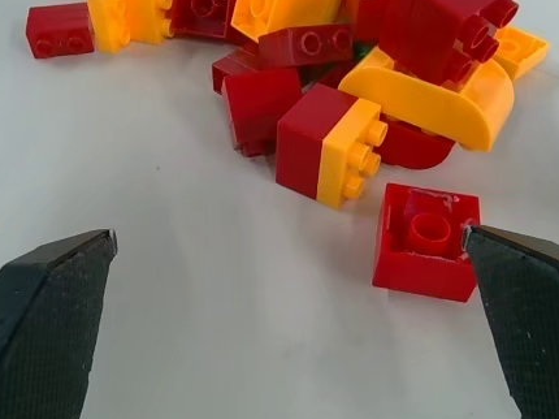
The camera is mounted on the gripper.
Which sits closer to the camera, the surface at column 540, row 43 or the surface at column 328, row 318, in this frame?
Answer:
surface at column 328, row 318
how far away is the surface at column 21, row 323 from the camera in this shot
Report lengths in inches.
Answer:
2.5
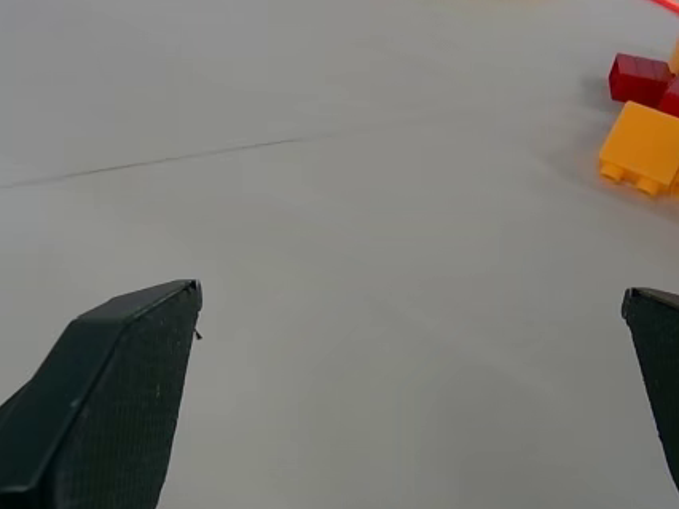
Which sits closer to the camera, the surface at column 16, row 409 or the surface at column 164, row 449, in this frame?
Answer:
surface at column 16, row 409
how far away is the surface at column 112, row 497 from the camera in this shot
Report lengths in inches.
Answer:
2.7
